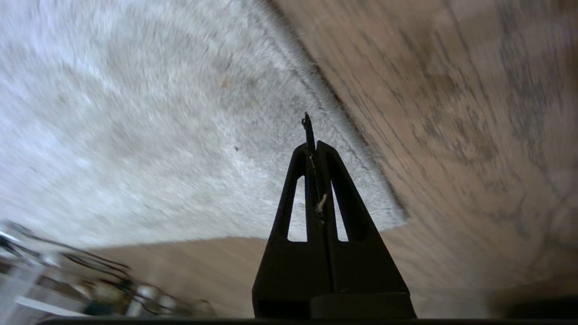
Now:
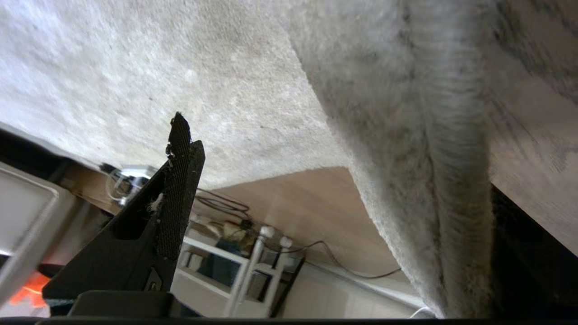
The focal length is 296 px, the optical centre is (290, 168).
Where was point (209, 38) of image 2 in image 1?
[106, 147]
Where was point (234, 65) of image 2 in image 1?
[125, 165]
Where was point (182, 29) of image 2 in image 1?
[82, 137]
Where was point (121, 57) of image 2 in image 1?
[10, 138]
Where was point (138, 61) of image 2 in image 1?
[30, 144]
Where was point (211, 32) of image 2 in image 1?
[108, 143]
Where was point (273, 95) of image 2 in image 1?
[158, 188]
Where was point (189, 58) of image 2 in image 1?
[85, 153]
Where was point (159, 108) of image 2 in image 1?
[42, 178]
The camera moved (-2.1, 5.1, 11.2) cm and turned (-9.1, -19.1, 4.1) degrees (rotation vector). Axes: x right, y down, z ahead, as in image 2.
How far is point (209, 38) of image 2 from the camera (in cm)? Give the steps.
Match in image 1: (106, 147)
Lens distortion: small
Corrected for the turn = (106, 147) rotated by (9.1, 19.1, -4.1) degrees = (218, 113)
Shift in y = 113 - 38 = 75 px
Pixels from centre = 113 - 168 = -55 px
Depth = (focal length * move down - pixels from centre * move ahead) / shift = (296 * 5.1 - (-55) * 11.2) / 75 = (1509.6 - (-616)) / 75 = 2125.6 / 75 = 28.3 cm
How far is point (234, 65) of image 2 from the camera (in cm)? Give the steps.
Match in image 1: (125, 165)
Lens distortion: small
Corrected for the turn = (125, 165) rotated by (9.1, 19.1, -4.1) degrees = (235, 128)
Shift in y = 128 - 65 = 63 px
Pixels from centre = 128 - 168 = -40 px
Depth = (focal length * move down - pixels from centre * move ahead) / shift = (296 * 5.1 - (-40) * 11.2) / 63 = (1509.6 - (-448)) / 63 = 1957.6 / 63 = 31.1 cm
